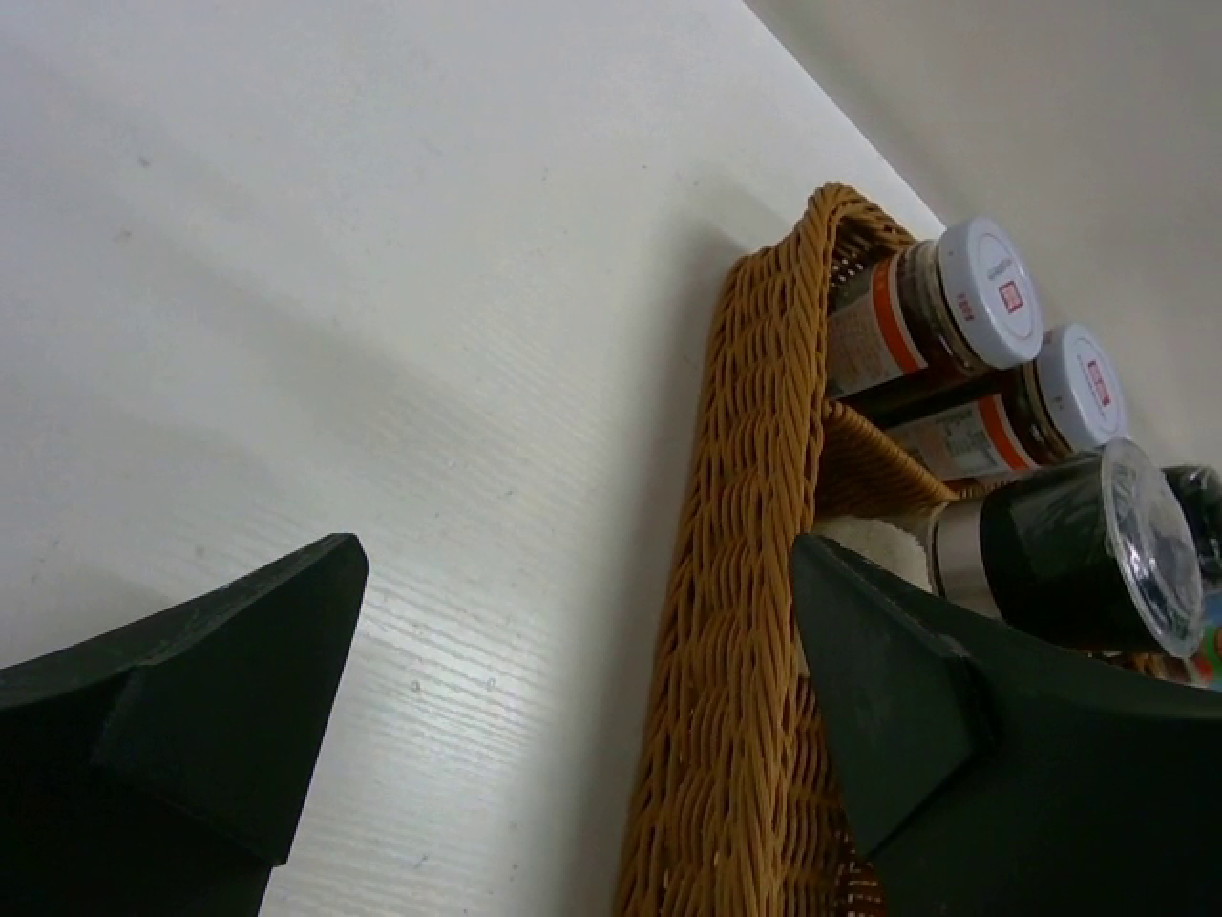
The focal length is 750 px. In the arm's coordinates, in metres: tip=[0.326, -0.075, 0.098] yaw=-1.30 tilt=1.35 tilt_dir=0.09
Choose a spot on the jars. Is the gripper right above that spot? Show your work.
Jars: pixel (957, 308)
Going straight down, the gripper lands at: (392, 620)
Gap right in the image ≈ 0.165 m
Gap up in the image ≈ 0.121 m
Image right, in the arm's axes = (cos(yaw), sin(yaw)) = (cos(-1.30), sin(-1.30)) = (0.267, -0.964)
Image up, in the arm's axes = (-sin(yaw), cos(yaw)) = (0.964, 0.267)
Move = gap right · image right + gap up · image up = 0.165 · (0.267, -0.964) + 0.121 · (0.964, 0.267) = (0.161, -0.127) m
Goal = tip + move = (0.326, -0.075) + (0.161, -0.127) = (0.487, -0.202) m
Length of the move = √(0.161² + (-0.127)²) = 0.205 m
Lined up (within 0.02 m)? 0.205 ≥ 0.02, so no
